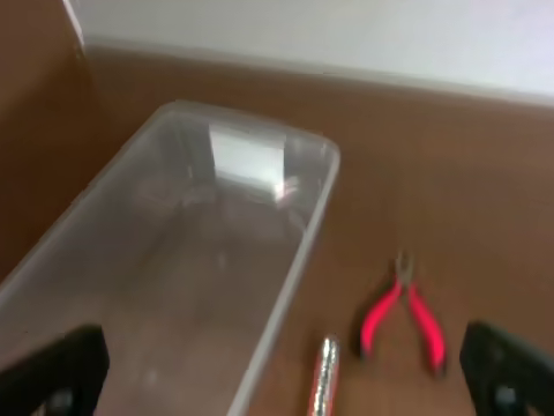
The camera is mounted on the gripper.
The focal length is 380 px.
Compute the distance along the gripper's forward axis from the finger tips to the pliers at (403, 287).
8.5 inches from the fingertips.
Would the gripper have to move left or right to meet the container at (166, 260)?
Left, as far as I can tell.
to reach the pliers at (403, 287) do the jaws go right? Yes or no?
Yes
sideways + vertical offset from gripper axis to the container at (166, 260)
The gripper should go 4.9 inches left and 5.7 inches down.
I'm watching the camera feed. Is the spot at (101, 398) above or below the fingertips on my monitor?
In the image, the spot at (101, 398) is below the fingertips.
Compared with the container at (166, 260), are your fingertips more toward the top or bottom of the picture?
The fingertips are closer to the bottom edge than the container at (166, 260).
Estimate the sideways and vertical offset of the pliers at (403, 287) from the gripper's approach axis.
In gripper coordinates, pointing the fingers straight at the pliers at (403, 287) calls for a shift of 4.3 inches right and 5.9 inches down.
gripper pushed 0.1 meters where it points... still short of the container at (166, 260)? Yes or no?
Yes
